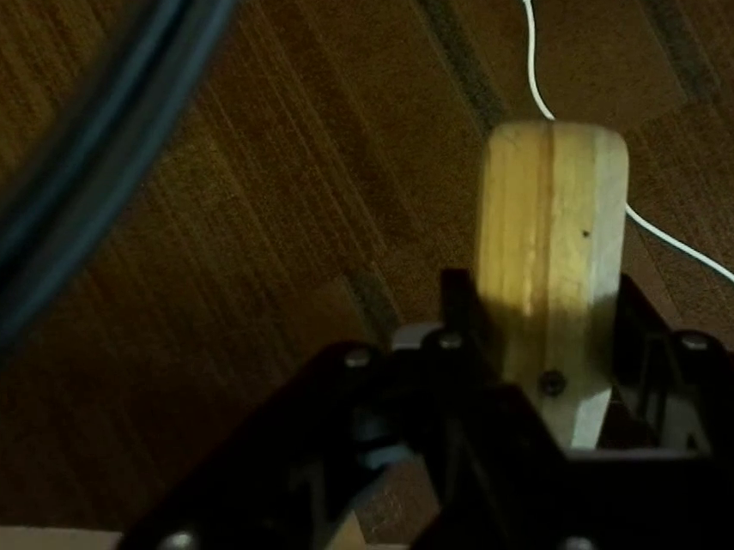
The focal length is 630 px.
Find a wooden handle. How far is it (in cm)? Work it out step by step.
Pixel: (552, 216)
Edges: (476, 278), (617, 289)
Span in pixels = sqrt((617 - 476)^2 + (289 - 278)^2) = 141 px
True span: about 3.3 cm
Depth = focal length * true span / span in pixels = 630 * 3.3 / 141 = 14.7 cm
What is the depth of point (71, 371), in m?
0.995
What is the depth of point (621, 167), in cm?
14.4
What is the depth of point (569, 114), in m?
1.015
